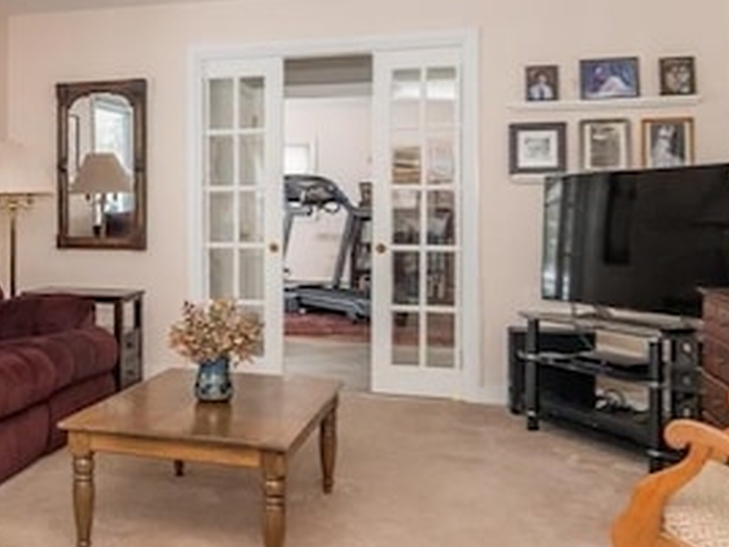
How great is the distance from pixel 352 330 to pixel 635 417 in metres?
3.87

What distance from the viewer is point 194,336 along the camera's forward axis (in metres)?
2.81

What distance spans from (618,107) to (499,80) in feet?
2.01

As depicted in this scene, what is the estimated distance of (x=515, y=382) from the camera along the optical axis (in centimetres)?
456

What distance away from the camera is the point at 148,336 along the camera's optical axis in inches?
197

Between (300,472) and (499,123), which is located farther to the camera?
(499,123)

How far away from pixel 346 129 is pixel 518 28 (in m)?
4.77

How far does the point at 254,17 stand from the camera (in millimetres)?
4796

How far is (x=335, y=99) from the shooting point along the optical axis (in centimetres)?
897

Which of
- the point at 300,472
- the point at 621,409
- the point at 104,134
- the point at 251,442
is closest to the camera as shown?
the point at 251,442

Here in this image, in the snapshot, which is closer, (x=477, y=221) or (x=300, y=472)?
(x=300, y=472)

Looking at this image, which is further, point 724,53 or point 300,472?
point 724,53

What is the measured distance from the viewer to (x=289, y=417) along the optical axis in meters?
2.70

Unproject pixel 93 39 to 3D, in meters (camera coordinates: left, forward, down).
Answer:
(1.72, 4.87, -1.49)

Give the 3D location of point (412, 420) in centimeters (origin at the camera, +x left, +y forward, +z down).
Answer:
(-20, 435, 74)

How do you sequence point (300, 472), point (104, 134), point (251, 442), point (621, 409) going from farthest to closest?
point (104, 134) > point (621, 409) > point (300, 472) > point (251, 442)

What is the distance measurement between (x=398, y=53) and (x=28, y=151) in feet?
7.28

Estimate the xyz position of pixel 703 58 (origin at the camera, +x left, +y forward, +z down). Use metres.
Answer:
(-1.67, 4.61, -1.12)

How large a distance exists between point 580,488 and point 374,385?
173 centimetres

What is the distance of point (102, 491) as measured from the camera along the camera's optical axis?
117 inches

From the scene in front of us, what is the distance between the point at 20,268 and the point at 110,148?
3.30 feet

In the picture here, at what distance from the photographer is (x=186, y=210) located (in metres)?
4.92

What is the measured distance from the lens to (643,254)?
3946 mm
